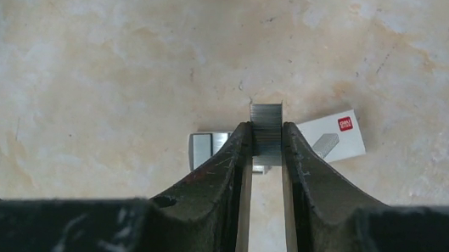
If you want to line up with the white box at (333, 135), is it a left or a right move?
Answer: right
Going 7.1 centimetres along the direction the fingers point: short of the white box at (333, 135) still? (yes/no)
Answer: no
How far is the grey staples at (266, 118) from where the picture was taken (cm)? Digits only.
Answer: 14.5
